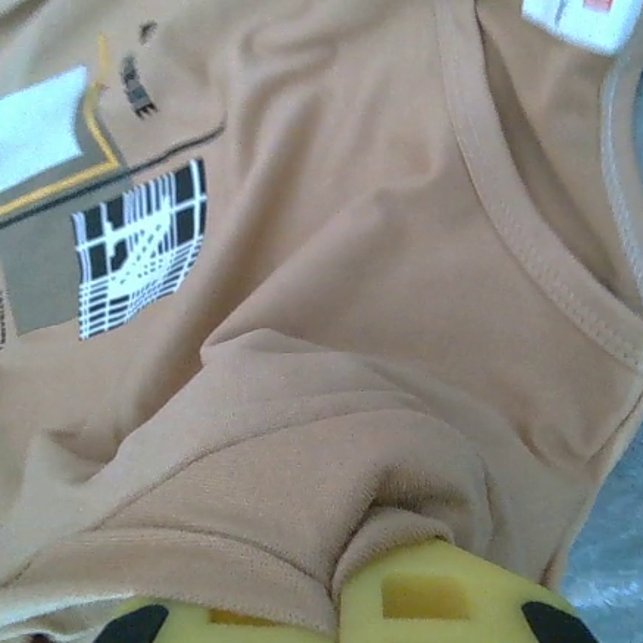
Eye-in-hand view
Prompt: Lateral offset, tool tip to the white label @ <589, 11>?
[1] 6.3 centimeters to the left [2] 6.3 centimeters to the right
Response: [2] 6.3 centimeters to the right

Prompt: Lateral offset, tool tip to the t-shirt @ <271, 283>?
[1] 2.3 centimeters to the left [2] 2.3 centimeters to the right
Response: [1] 2.3 centimeters to the left

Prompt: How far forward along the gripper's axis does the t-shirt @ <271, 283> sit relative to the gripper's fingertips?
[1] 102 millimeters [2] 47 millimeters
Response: [1] 102 millimeters

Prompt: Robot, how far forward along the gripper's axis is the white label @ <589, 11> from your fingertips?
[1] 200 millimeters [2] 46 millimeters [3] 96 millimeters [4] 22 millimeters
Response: [3] 96 millimeters

